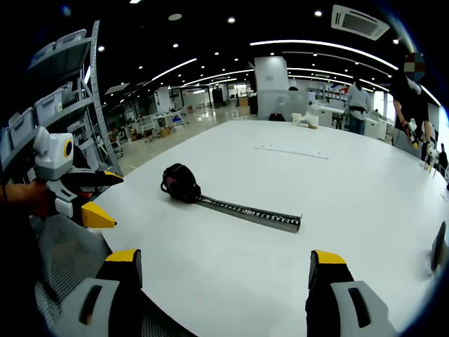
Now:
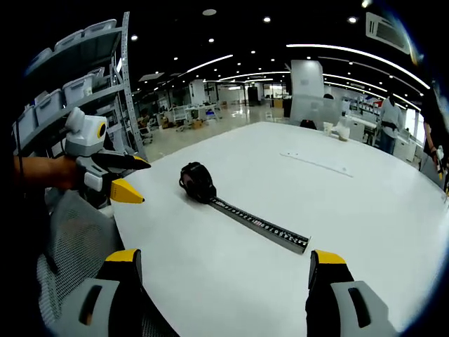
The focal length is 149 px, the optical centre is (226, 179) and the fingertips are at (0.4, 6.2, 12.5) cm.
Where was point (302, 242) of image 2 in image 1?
[295, 221]
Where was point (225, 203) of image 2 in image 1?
[212, 199]
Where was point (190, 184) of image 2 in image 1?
[174, 186]
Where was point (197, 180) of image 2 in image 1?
[180, 180]
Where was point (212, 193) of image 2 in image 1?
[197, 192]
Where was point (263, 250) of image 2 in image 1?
[257, 237]
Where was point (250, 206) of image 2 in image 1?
[236, 198]
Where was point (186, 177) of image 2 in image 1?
[170, 180]
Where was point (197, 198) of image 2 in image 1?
[183, 199]
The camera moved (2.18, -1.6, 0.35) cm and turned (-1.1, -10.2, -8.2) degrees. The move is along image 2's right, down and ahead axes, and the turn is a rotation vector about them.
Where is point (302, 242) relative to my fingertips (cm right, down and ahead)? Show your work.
Same point in image 1: (295, 221)
Lens distortion: too large to triangulate
Depth ≈ 20.7 cm
Right of the camera ≈ 12.6 cm
Down from the camera ≈ 10.4 cm
From the fingertips = (right, down, depth) − fingertips = (12.6, 10.4, 20.7) − (0.4, 6.2, 12.5) = (12.2, 4.2, 8.2) cm
Between the fingers? no
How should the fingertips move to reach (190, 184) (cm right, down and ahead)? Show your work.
Same point in image 1: (174, 186)
Lens distortion: too large to triangulate
Depth ≈ 34.3 cm
Right of the camera ≈ -8.5 cm
Down from the camera ≈ 1.2 cm
From the fingertips = (right, down, depth) − fingertips = (-8.5, 1.2, 34.3) − (0.4, 6.2, 12.5) = (-8.9, -5.0, 21.8) cm
Between the fingers? no
